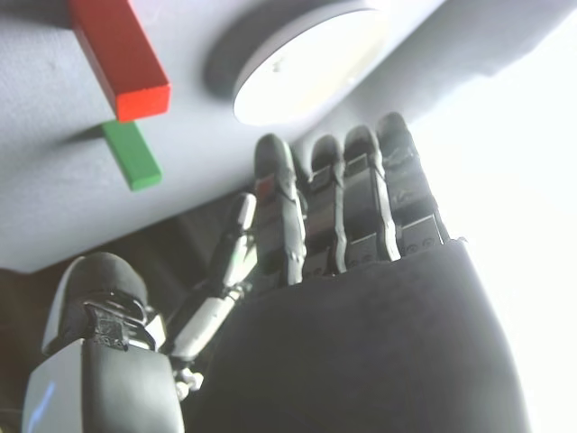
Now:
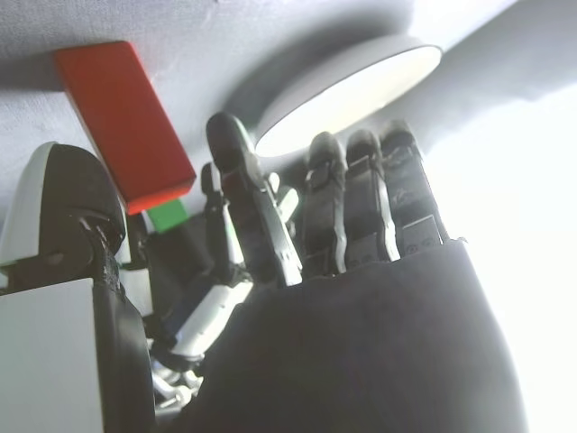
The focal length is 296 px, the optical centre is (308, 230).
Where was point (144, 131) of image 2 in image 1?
[131, 48]
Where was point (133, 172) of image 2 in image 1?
[122, 75]
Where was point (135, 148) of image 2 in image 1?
[124, 59]
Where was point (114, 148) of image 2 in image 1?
[108, 57]
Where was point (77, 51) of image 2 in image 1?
out of view
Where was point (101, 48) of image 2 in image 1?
out of view
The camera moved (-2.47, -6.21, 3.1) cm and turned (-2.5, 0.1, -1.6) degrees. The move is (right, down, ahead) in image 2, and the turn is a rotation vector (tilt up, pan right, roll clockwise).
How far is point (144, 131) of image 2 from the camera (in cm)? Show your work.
Match in image 1: (131, 48)
Lens distortion: small
Without the rotation = (131, 48) rotated by (2.5, -0.1, 1.6) degrees = (131, 24)
Disparity in y = 24 - 131 = -107 px
Pixels from centre = 24 - 230 = -206 px
Depth = (focal length * move down - pixels from centre * move ahead) / disparity = (296 * (-6.21) - (-206) * 3.1) / (-107) = (-1838.16 - (-638.6)) / (-107) = -1199.56 / (-107) = 11.2 cm
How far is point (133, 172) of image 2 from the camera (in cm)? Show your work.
Match in image 1: (122, 75)
Lens distortion: small
Without the rotation = (122, 75) rotated by (2.5, -0.1, 1.6) degrees = (121, 53)
Disparity in y = 53 - 172 = -119 px
Pixels from centre = 53 - 230 = -177 px
Depth = (focal length * move down - pixels from centre * move ahead) / disparity = (296 * (-6.21) - (-177) * 3.1) / (-119) = (-1838.16 - (-548.7)) / (-119) = -1289.46 / (-119) = 10.8 cm
